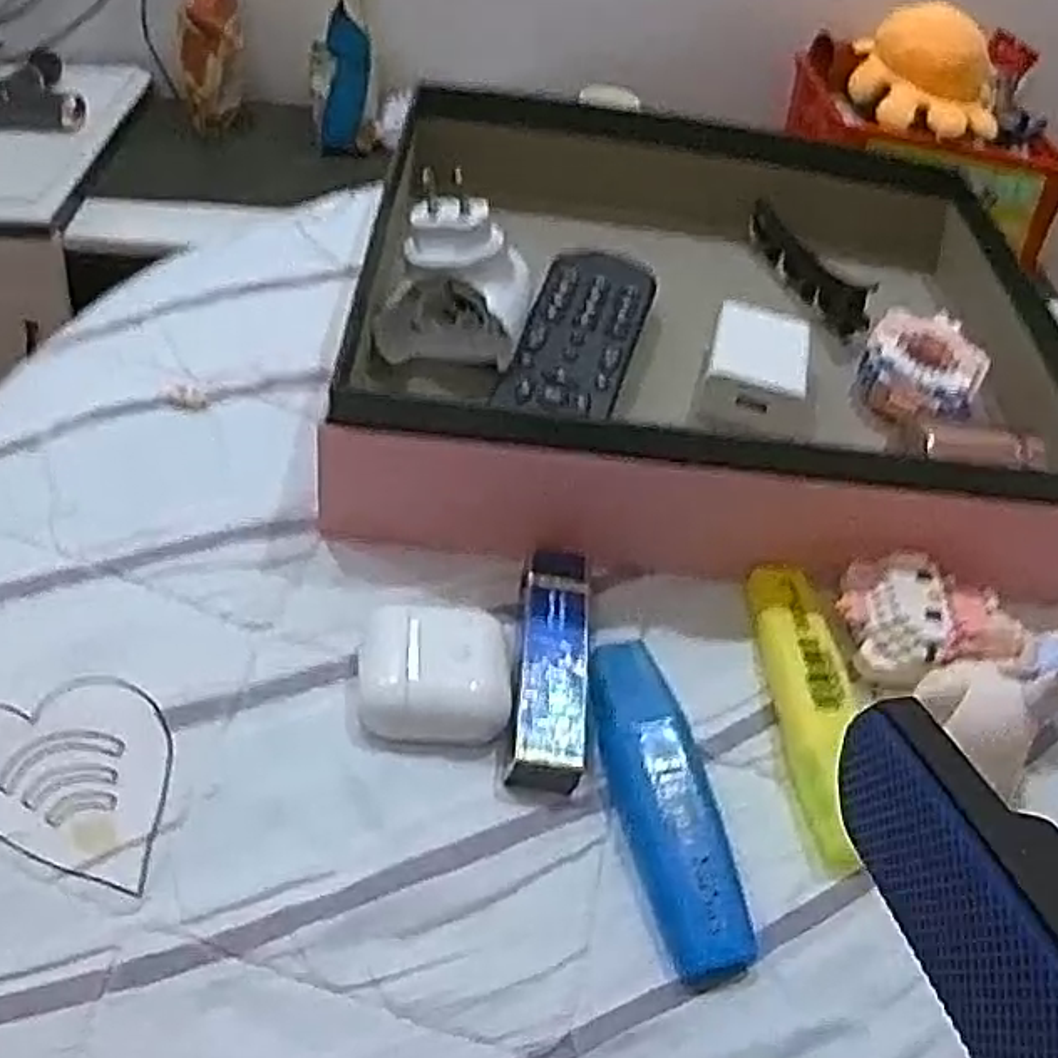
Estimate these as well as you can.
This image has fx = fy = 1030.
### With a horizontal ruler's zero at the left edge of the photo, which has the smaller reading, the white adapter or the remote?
the remote

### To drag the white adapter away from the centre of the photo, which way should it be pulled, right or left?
right

